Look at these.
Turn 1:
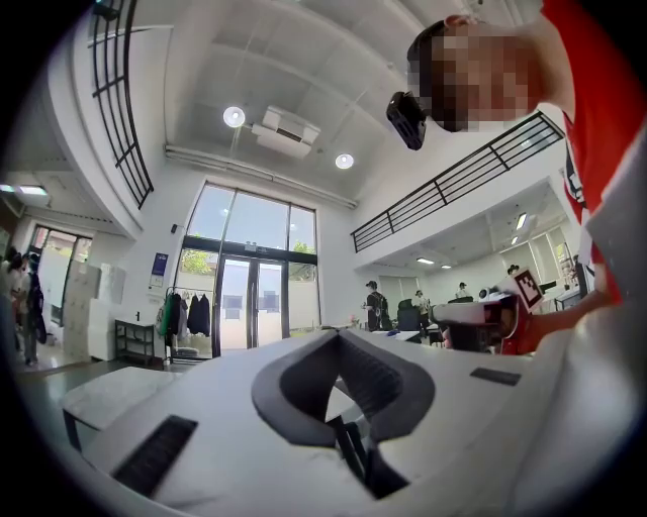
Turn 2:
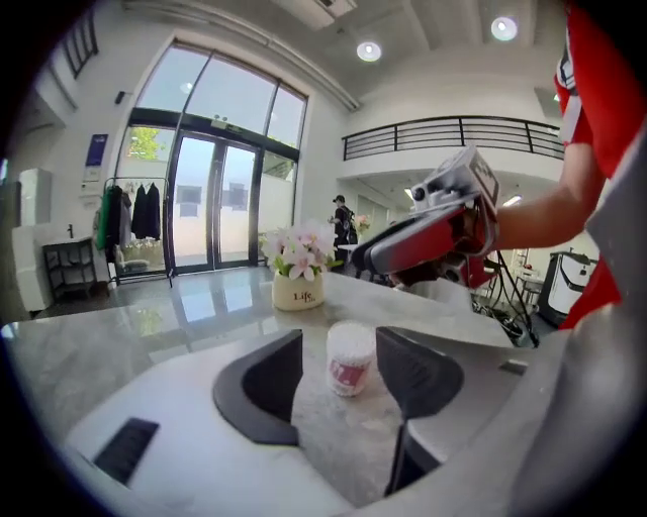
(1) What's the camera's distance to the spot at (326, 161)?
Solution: About 11.1 ft
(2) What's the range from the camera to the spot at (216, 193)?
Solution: About 6.9 ft
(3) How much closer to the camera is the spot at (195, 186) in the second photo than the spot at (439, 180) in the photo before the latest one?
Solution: 3.0 ft
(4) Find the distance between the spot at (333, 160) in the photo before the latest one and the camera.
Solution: About 13.7 ft
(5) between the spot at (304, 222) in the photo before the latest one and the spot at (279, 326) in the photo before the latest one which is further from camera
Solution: The spot at (304, 222) in the photo before the latest one
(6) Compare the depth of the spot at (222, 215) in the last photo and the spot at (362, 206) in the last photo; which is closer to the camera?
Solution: The spot at (222, 215) in the last photo
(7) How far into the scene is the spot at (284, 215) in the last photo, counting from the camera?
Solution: About 10.3 ft
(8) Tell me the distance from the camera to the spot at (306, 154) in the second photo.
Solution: About 9.6 ft
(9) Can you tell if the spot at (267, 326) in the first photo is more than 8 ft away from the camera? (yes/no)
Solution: Yes
